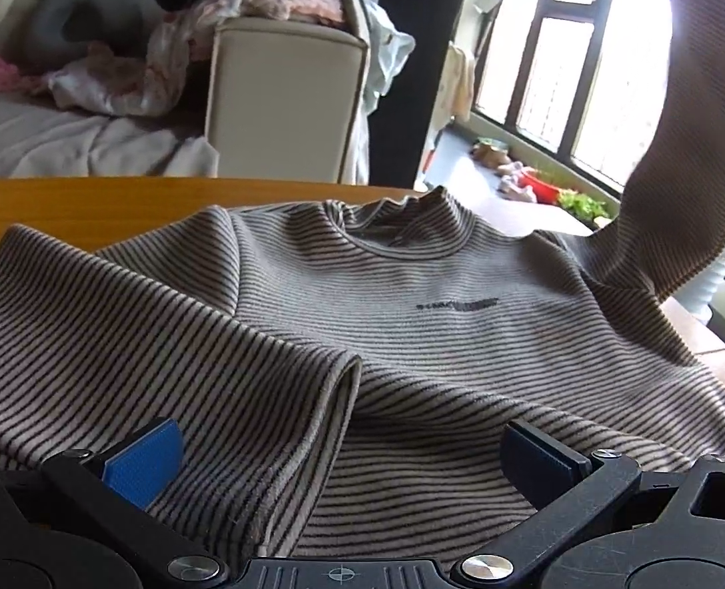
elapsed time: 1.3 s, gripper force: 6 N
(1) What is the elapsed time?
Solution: The elapsed time is 1.3 s.
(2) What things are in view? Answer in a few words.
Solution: Striped top, table, gripper, bedding, pale upright panel, window, red container, greenery
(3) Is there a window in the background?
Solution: Yes, there is a window at the upper right.
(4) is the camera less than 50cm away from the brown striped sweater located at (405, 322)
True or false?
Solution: True.
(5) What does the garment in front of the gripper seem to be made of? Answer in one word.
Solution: Fabric
